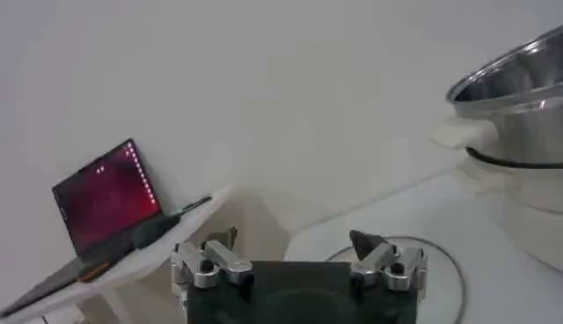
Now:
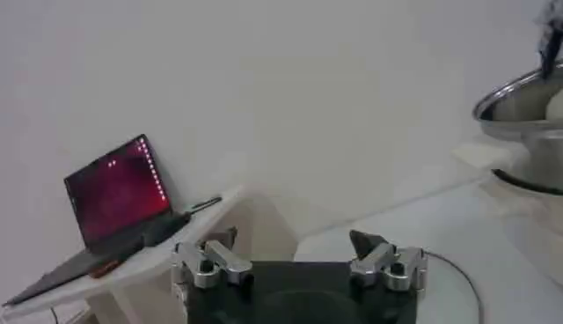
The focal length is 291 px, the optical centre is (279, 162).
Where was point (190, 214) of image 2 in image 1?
[180, 215]
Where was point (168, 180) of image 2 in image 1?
[157, 183]
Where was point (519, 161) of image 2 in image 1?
[489, 138]
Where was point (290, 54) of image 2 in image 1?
[272, 50]
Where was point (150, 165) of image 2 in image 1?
[139, 169]
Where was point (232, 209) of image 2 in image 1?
[221, 208]
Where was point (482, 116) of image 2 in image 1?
[456, 99]
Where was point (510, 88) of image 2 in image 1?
[482, 72]
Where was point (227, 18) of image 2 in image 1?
[207, 18]
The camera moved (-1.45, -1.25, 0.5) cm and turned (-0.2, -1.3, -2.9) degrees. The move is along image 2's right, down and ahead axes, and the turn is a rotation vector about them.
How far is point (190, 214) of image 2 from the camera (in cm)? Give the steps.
Same point in image 1: (180, 215)
Lens distortion: small
Corrected for the turn = (180, 215) rotated by (0.2, 1.3, 2.9) degrees = (185, 209)
Disparity in x = 185 - 190 = -5 px, too small to triangulate
Depth by eye ≈ 69.9 cm
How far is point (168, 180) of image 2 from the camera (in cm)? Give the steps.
Same point in image 1: (157, 183)
Lens distortion: small
Corrected for the turn = (157, 183) rotated by (0.2, 1.3, 2.9) degrees = (164, 176)
Disparity in x = 164 - 168 = -4 px, too small to triangulate
Depth by eye ≈ 87.7 cm
